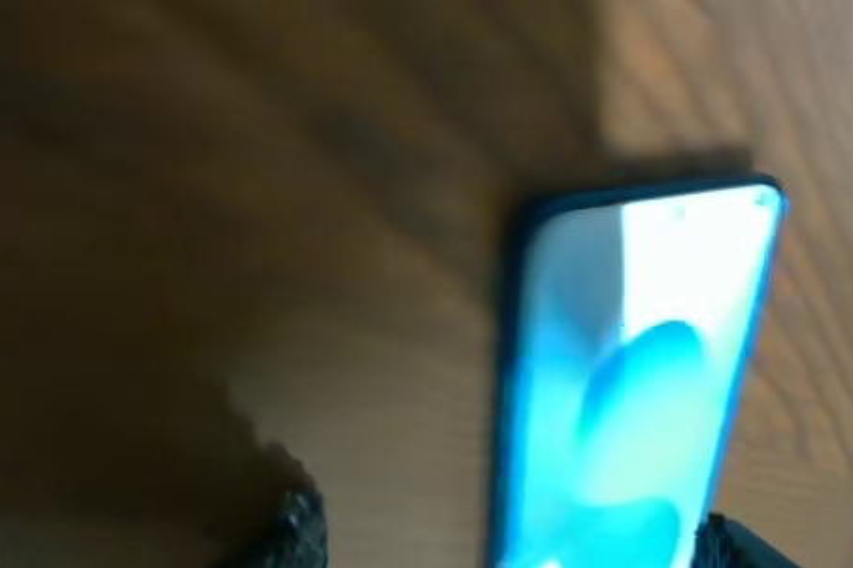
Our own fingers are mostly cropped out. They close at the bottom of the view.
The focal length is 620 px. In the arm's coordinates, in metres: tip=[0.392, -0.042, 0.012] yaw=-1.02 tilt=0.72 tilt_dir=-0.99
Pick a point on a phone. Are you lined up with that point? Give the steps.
Phone: pixel (640, 261)
Where the gripper would land if lowered straight down: (424, 483)
Error right in the picture ≈ 0.042 m
Error up in the picture ≈ 0.035 m
Picture right, in the arm's axes = (cos(yaw), sin(yaw)) = (cos(-1.02), sin(-1.02)) = (0.523, -0.852)
Picture up, in the arm's axes = (-sin(yaw), cos(yaw)) = (0.852, 0.523)
Move = error right * picture right + error up * picture up = 0.042 * (0.523, -0.852) + 0.035 * (0.852, 0.523) = (0.052, -0.017) m
Goal = tip + move = (0.392, -0.042) + (0.052, -0.017) = (0.444, -0.059) m
Length of the move = sqrt(0.052^2 + (-0.017)^2) = 0.055 m
Lined up (within 0.02 m)? 0.055 >= 0.02, so no
